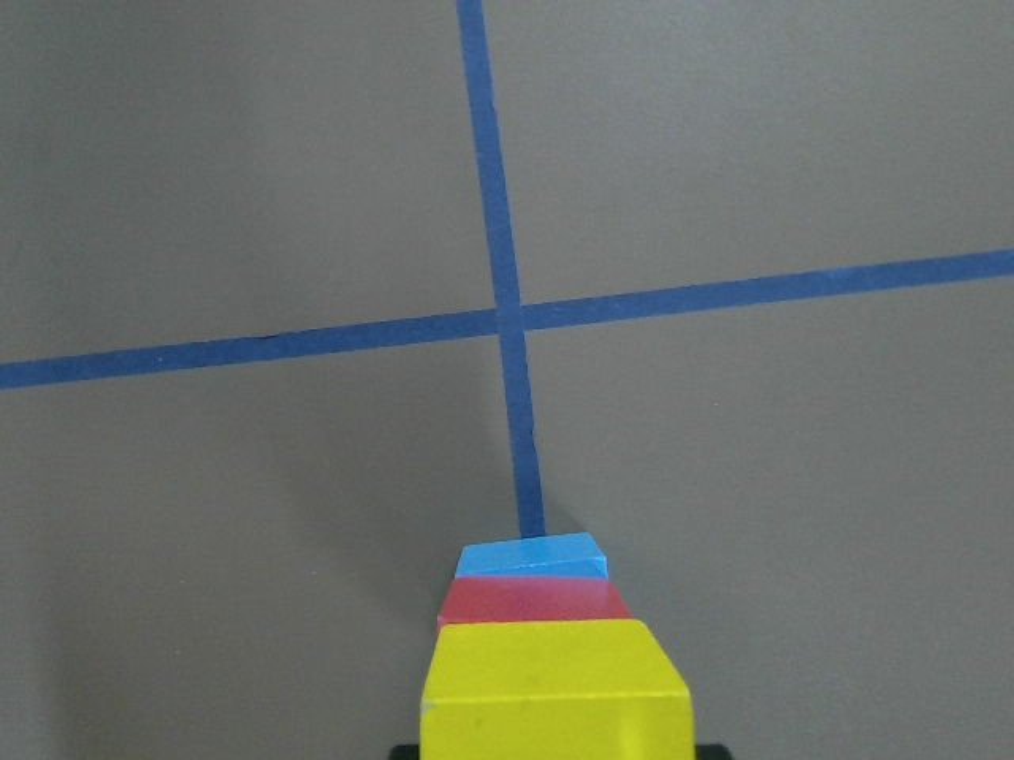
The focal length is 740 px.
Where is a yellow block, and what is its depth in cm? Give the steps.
Position in the image: (575, 689)
Endpoints: (425, 689), (686, 689)
Size in the image = 686 − 425 = 261 px
Real size ≈ 5.0 cm
Distance = focal length × real size ÷ size in the image = 740 × 5.0 ÷ 261 = 14.2 cm
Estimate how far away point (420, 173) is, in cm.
28.5
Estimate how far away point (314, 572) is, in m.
0.282
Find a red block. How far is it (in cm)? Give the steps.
Position in the image: (477, 597)
Endpoints: (444, 603), (616, 593)
Size in the image = √((616 − 444)² + (603 − 593)²) = 172 px
Real size ≈ 5.0 cm
Distance = focal length × real size ÷ size in the image = 740 × 5.0 ÷ 172 = 21.5 cm
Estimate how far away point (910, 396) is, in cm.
27.9
